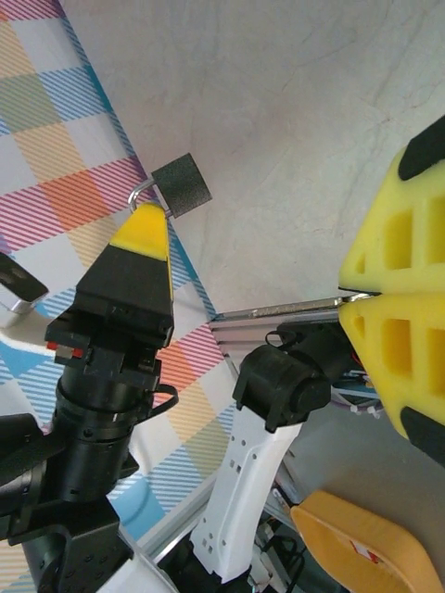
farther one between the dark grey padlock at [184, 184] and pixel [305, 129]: pixel [305, 129]
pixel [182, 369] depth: 0.69 m
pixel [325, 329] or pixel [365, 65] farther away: pixel [325, 329]
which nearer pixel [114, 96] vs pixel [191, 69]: pixel [191, 69]
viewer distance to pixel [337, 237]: 0.39 m
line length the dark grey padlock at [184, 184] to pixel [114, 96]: 0.49 m
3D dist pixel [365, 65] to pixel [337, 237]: 0.16 m
